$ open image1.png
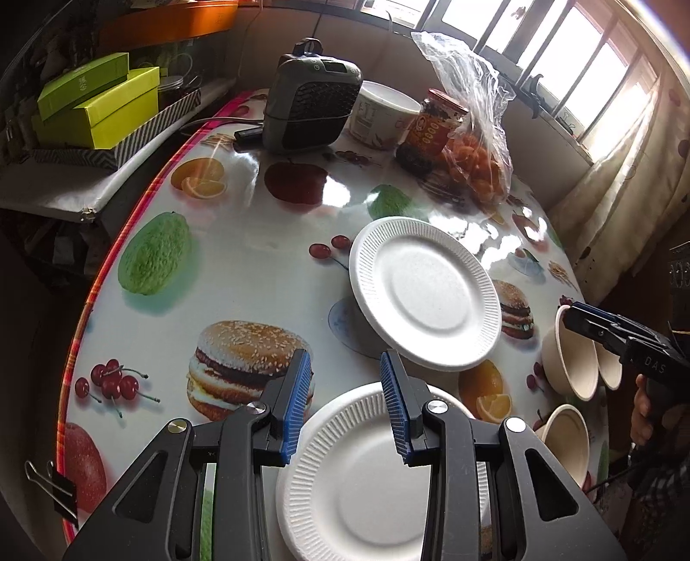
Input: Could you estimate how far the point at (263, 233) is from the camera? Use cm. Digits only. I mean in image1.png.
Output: 23.8
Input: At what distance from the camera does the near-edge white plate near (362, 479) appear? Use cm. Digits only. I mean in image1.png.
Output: 15.6
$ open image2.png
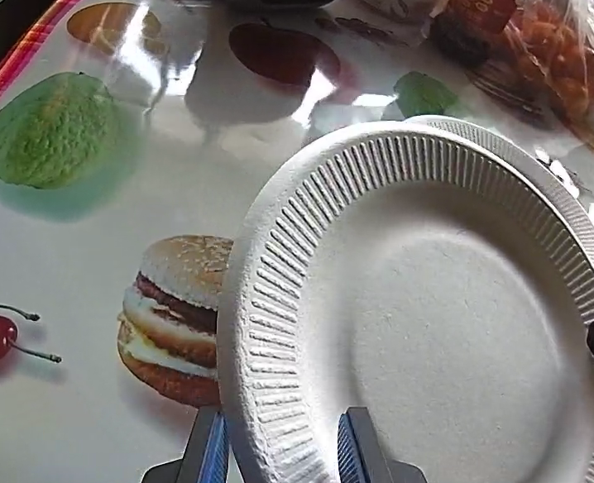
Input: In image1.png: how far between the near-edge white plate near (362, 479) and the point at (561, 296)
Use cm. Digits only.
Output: 44.0
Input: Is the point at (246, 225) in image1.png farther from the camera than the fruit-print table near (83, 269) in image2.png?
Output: Yes
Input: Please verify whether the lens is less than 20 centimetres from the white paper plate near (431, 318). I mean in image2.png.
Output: Yes
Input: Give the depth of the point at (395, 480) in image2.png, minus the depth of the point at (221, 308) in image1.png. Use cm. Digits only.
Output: -10.2
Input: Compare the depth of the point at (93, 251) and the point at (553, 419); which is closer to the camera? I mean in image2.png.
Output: point at (553, 419)
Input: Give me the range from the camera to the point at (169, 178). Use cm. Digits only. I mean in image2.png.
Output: 24.4
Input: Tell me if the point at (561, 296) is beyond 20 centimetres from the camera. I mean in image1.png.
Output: Yes
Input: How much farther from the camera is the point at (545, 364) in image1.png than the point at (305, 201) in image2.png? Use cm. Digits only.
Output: 9.3
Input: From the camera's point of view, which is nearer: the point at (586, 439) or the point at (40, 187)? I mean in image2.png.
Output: point at (586, 439)
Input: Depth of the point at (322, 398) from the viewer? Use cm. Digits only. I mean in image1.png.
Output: 18.2
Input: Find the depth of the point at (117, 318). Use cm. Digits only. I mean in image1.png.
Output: 15.7
